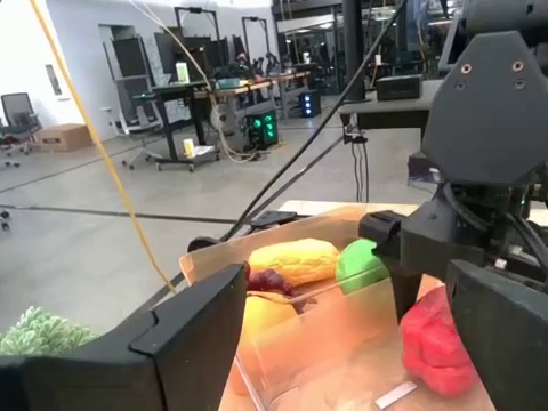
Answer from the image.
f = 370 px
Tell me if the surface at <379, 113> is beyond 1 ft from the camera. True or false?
True.
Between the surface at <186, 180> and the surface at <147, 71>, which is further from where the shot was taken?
The surface at <147, 71>.
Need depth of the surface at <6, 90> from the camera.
Roughly 18.1 ft.
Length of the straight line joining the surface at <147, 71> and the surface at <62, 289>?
Roughly 10.5 ft.
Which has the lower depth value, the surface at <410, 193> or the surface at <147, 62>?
The surface at <410, 193>.
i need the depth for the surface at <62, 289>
Roughly 7.4 ft.
